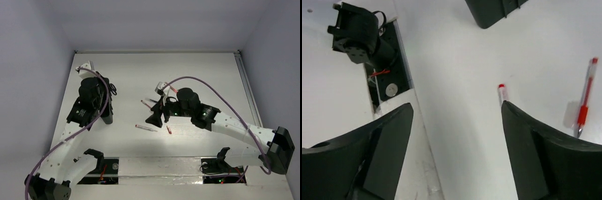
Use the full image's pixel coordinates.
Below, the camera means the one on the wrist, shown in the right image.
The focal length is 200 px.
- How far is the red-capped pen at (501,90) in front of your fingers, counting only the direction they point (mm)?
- 129 millimeters
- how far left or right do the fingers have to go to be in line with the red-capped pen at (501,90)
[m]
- 0.072 meters to the right
